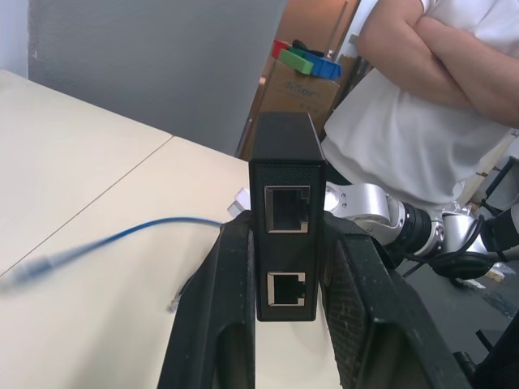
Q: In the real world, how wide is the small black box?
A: approximately 1.8 centimetres
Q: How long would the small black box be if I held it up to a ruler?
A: approximately 6.6 centimetres
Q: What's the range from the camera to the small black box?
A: approximately 7.8 centimetres
